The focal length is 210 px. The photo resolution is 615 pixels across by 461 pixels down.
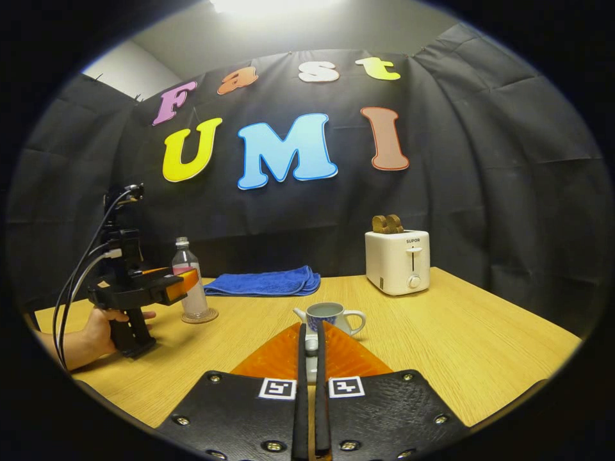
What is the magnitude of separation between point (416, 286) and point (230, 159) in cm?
74.5

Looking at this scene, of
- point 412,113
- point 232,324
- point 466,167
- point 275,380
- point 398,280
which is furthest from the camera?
point 412,113

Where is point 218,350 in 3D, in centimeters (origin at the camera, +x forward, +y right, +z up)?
(24.8, -14.2, -21.4)

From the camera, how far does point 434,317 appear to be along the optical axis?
0.29m

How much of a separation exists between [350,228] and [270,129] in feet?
1.66

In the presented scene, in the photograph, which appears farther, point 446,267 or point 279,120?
point 279,120

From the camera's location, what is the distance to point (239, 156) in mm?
673

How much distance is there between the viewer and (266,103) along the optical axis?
2.243 ft

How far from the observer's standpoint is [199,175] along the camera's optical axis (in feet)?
2.23

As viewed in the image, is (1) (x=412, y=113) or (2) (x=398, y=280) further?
(1) (x=412, y=113)

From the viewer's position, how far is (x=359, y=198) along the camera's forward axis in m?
0.65

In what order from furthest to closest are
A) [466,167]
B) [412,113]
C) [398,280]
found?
1. [412,113]
2. [466,167]
3. [398,280]

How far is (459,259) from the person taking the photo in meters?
0.57

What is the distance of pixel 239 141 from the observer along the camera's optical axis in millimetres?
677

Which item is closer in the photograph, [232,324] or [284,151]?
[232,324]

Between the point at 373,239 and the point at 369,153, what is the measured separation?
358 mm

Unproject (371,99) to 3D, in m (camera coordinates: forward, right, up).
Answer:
(0.652, 0.264, 0.619)

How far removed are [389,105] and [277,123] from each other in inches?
18.50

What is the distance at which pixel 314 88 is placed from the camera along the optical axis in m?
0.67

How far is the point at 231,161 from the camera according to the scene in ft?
2.21

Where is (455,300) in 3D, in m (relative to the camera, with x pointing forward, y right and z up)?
(0.337, 0.324, -0.172)

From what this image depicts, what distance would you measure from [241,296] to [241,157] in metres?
0.53

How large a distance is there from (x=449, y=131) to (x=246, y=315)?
97.2 cm
